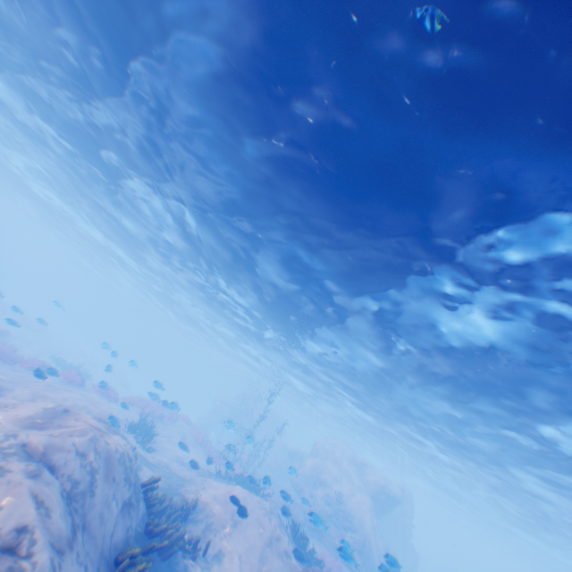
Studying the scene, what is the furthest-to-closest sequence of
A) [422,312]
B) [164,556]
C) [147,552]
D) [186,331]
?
1. [186,331]
2. [422,312]
3. [164,556]
4. [147,552]

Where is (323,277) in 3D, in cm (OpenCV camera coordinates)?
(181, -42, 1399)

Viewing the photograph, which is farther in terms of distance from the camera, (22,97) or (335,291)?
(22,97)

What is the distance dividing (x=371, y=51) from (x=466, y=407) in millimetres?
17939

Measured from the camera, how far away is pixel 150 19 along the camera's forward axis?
27.2 ft

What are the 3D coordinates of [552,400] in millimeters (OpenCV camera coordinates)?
(10917, 4700, 11703)

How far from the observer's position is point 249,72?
26.0ft

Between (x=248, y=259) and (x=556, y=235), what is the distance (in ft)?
43.6

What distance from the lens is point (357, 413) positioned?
31.7 meters

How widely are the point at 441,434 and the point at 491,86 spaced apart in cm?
2408

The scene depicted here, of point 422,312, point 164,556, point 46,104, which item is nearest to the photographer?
point 164,556

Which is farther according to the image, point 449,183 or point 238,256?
point 238,256

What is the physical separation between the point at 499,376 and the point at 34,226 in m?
80.5

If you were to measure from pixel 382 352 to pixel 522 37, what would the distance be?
14580 mm

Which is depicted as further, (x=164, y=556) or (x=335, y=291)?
(x=335, y=291)

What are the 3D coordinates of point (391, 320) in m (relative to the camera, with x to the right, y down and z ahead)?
(5.01, 1.64, 13.64)

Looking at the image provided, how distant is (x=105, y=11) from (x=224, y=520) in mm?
18754

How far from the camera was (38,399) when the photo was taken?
10.8 metres

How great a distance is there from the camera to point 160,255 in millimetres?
26156

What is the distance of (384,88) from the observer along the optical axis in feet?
21.2

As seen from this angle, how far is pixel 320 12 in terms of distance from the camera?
604 cm

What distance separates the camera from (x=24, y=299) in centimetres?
6238

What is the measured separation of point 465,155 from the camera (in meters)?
6.60
